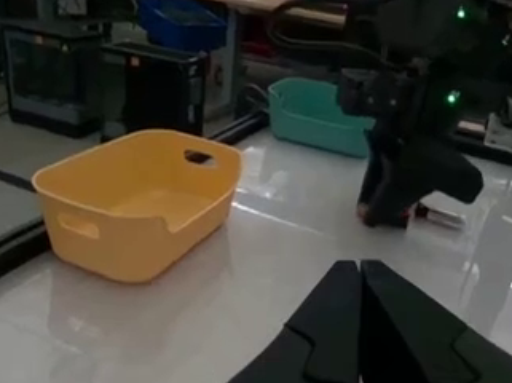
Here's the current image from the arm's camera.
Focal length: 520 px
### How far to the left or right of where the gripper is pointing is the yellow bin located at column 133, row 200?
0.162 m left.

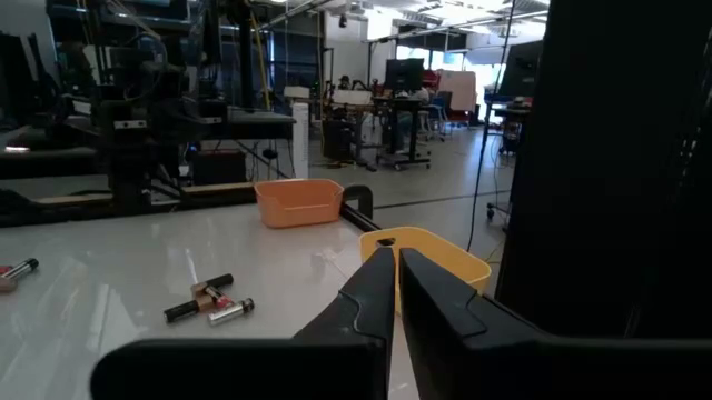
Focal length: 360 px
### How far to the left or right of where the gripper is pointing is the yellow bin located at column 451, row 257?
0.102 m right.

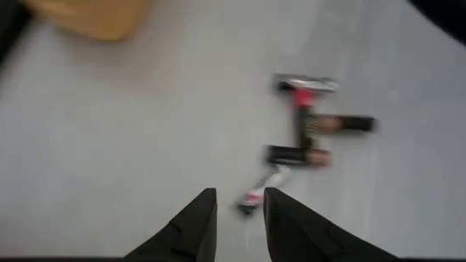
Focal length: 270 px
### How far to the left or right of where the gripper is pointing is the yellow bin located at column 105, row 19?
0.097 m left.

